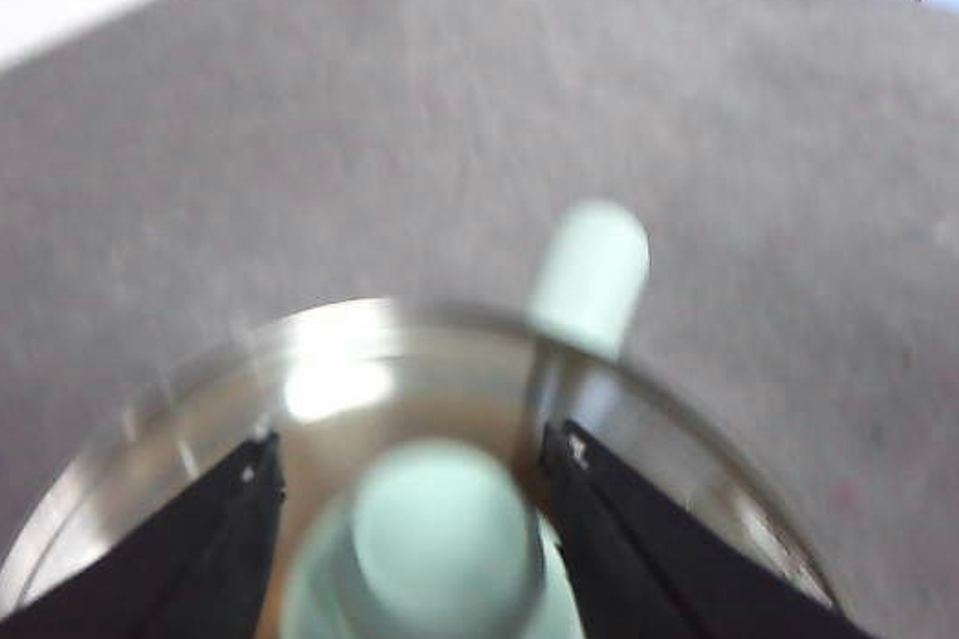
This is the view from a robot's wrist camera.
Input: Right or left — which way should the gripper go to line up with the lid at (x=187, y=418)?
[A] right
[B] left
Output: B
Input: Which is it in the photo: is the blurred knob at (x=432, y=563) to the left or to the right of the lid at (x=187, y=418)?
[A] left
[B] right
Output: B
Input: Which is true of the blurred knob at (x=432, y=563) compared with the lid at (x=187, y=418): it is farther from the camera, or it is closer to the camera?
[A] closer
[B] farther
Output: A
